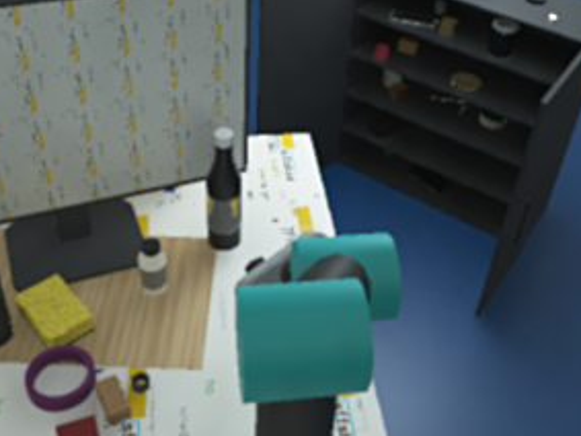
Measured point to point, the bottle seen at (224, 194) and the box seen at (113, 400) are 35.4 cm apart.
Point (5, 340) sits 113.2 cm from the camera.
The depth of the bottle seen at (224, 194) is 121.4 cm.
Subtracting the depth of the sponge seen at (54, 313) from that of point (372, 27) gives 142.0 cm.
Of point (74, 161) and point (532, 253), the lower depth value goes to point (74, 161).
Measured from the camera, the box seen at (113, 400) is 105.5 cm away.
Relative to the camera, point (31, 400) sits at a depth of 106.4 cm.
